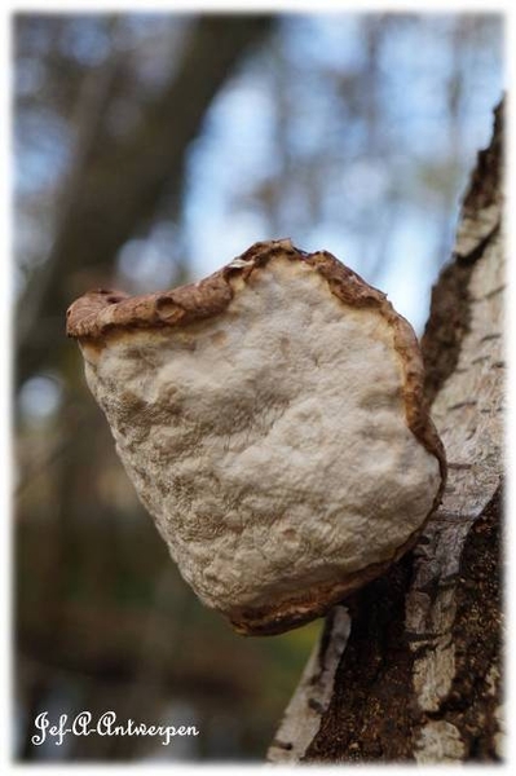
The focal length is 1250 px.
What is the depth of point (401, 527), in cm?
35.7
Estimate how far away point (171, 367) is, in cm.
35.8
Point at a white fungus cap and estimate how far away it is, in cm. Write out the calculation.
Location: (267, 427)
Edge pixels: (181, 287), (364, 582)
Size in pixels = √((364 − 181)² + (582 − 287)²) = 347 px
Actual size ≈ 10.0 cm
Depth = focal length × actual size ÷ size in pixels = 1250 × 10.0 ÷ 347 = 36.0 cm
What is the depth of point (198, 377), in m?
0.357
